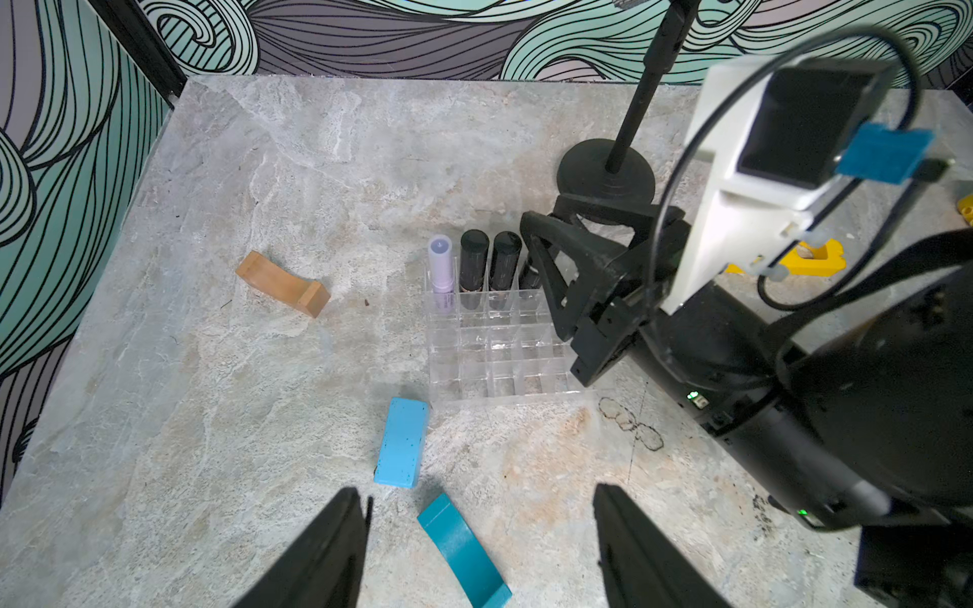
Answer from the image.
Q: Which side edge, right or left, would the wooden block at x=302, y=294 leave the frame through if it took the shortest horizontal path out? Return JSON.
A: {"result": "left"}
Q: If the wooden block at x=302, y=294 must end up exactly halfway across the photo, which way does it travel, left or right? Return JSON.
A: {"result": "right"}
